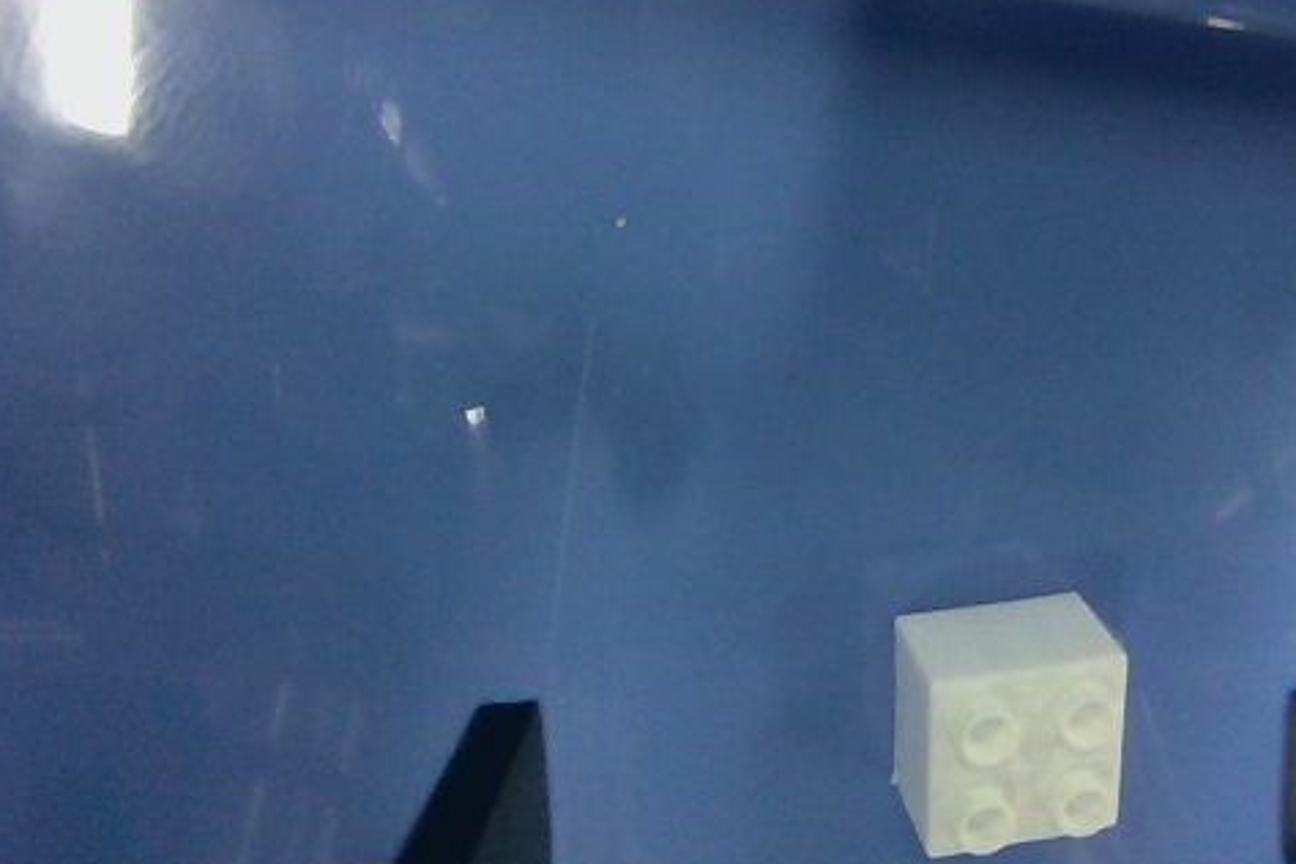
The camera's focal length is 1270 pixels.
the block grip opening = 3.6 centimeters
